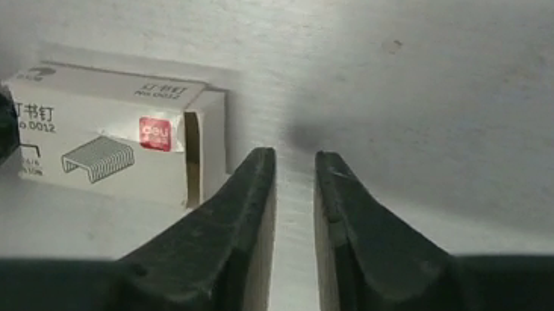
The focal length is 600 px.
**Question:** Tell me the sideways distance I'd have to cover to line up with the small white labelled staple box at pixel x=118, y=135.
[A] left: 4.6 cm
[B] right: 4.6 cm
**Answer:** A

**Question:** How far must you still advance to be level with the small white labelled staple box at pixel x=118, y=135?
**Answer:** 0.8 cm

